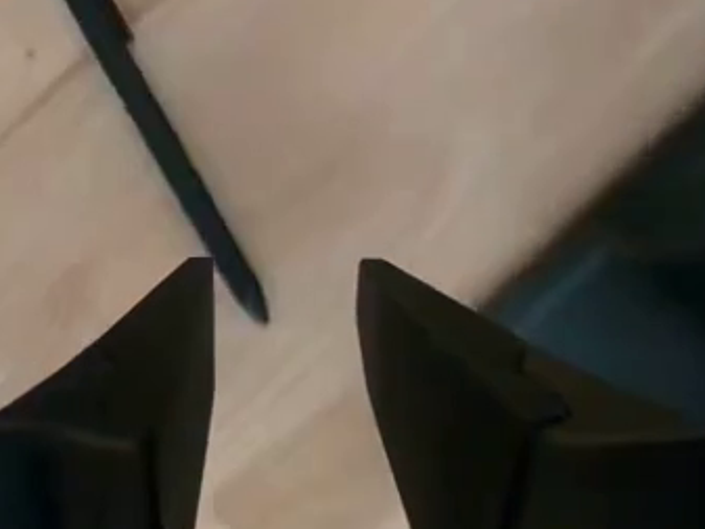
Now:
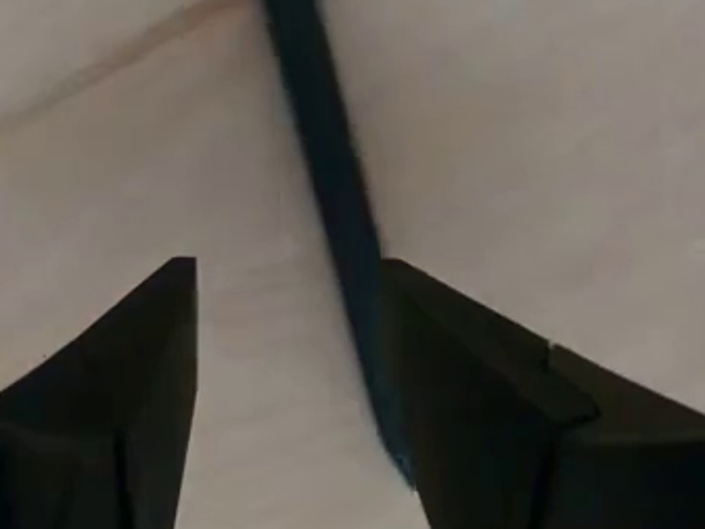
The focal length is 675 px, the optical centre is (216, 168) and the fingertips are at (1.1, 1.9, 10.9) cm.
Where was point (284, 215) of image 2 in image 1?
[142, 177]
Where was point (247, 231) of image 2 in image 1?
[124, 191]
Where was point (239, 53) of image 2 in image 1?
[95, 91]
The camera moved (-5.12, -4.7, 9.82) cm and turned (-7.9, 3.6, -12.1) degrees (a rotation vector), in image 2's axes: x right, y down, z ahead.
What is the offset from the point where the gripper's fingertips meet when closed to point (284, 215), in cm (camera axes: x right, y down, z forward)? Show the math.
Match in image 1: (142, 177)
Lens distortion: small
Without the rotation = (142, 177) rotated by (7.9, -3.6, 12.1) degrees = (108, 63)
Shift in x = 108 - 284 = -176 px
Pixels from centre = 108 - 216 = -108 px
Depth = (focal length * move right - pixels from centre * move ahead) / shift = (675 * (-5.12) - (-108) * 9.82) / (-176) = (-3456 - (-1060.56)) / (-176) = -2395.44 / (-176) = 13.6 cm
Right of the camera = (x - centre x) * depth / focal length = (284 - 216) * 13.6 / 675 = 1.4 cm
Down from the camera = (y - centre y) * depth / focal length = (215 - 168) * 13.6 / 675 = 0.9 cm
Offset = (right, down, depth) - fingertips = (1.4, 0.9, 13.6) - (1.1, 1.9, 10.9) = (0.3, -1.0, 2.7) cm
Would closing now pinch that exact spot? no
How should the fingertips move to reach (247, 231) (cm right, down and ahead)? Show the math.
Match in image 1: (124, 191)
Lens distortion: small
Without the rotation = (124, 191) rotated by (7.9, -3.6, 12.1) degrees = (87, 73)
Shift in x = 87 - 247 = -160 px
Pixels from centre = 87 - 216 = -129 px
Depth = (focal length * move right - pixels from centre * move ahead) / shift = (675 * (-5.12) - (-129) * 9.82) / (-160) = (-3456 - (-1266.78)) / (-160) = -2189.22 / (-160) = 13.7 cm
Right of the camera = (x - centre x) * depth / focal length = (247 - 216) * 13.7 / 675 = 0.6 cm
Down from the camera = (y - centre y) * depth / focal length = (231 - 168) * 13.7 / 675 = 1.3 cm
Offset = (right, down, depth) - fingertips = (0.6, 1.3, 13.7) - (1.1, 1.9, 10.9) = (-0.5, -0.6, 2.8) cm
Would closing now pinch that exact spot? no
